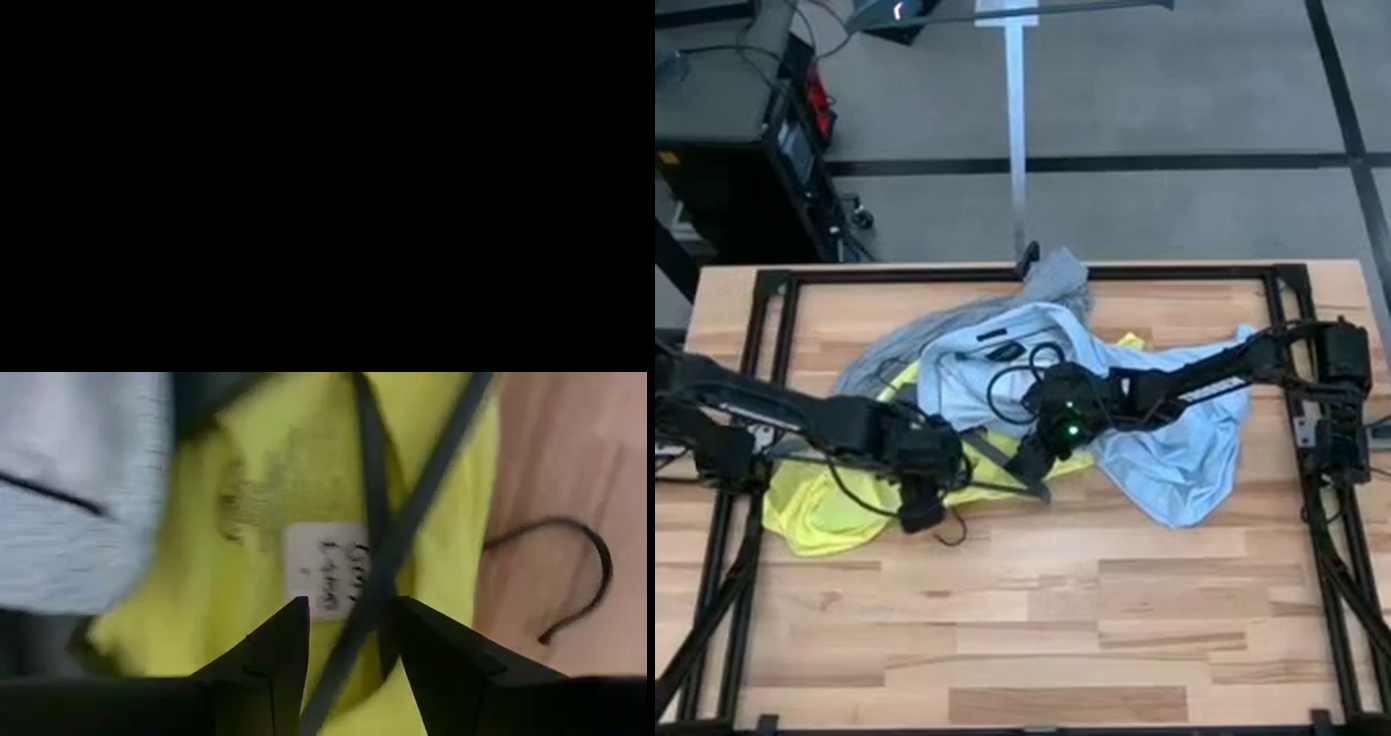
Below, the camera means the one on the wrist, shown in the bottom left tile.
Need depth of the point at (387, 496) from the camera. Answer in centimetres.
About 11.3 cm.
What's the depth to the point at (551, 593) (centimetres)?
It's roughly 13.9 cm from the lens.
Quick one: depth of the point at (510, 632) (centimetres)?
The point at (510, 632) sits about 14.1 cm away.
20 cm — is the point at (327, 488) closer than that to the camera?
Yes
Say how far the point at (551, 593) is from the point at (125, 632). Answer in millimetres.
Roughly 175 mm in a straight line.
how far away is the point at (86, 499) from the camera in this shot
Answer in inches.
That's 4.1 in.
